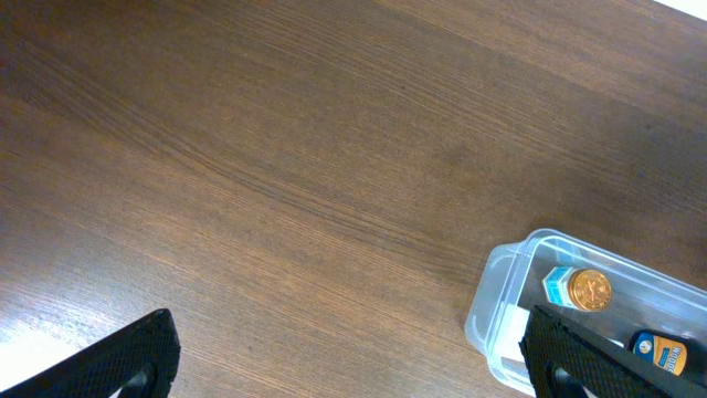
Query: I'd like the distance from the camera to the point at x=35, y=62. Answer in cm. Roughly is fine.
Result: Approx. 41 cm.
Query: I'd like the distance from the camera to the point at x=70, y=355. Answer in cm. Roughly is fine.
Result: Approx. 36 cm.
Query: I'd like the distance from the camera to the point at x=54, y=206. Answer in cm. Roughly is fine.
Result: Approx. 38 cm.
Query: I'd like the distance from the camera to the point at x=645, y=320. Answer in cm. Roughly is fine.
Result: Approx. 39 cm.
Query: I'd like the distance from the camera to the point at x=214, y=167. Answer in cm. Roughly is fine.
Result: Approx. 40 cm.
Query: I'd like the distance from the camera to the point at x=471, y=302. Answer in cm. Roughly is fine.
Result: Approx. 39 cm.
